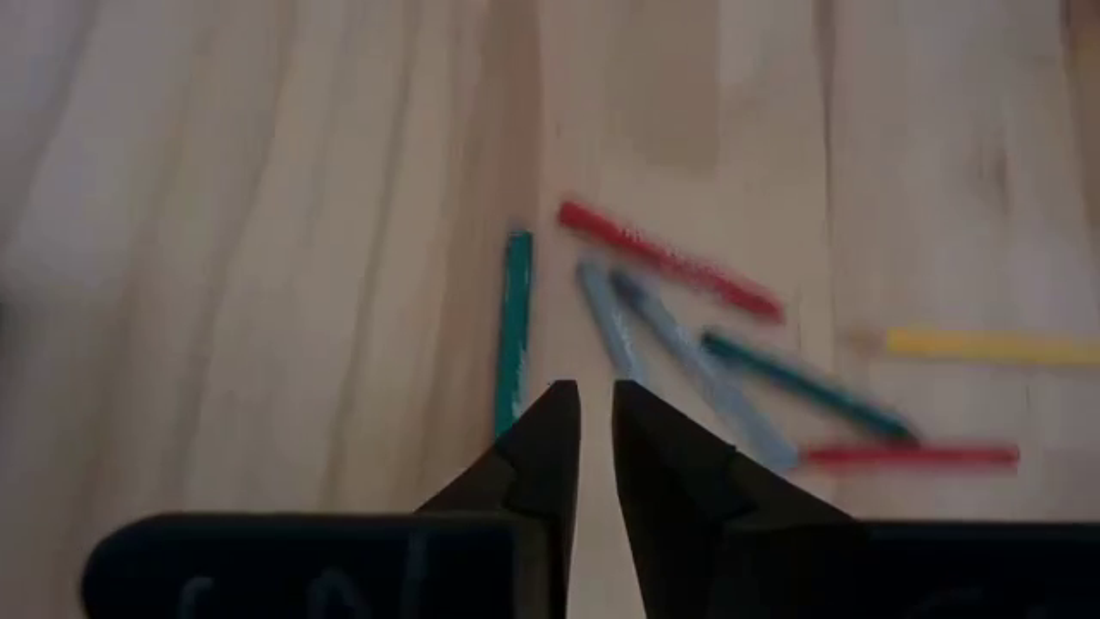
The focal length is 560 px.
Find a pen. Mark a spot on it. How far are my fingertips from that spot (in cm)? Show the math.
Where the fingertips would meet: pixel (605, 412), depth ≈ 11.0 cm
Pen: pixel (777, 453), depth ≈ 18.3 cm
Ahead = object depth - fingertip depth = 18.3 - 11.0 = 7.3 cm
Right of the fingertips ≈ 6.4 cm
Down from the fingertips ≈ 2.7 cm
Distance = sqrt(ahead^2 + right^2 + down^2) = sqrt(7.3^2 + 6.4^2 + 2.7^2) = 10.1 cm
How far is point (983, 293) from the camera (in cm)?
22.3
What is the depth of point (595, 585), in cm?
16.0
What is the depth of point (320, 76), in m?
0.177
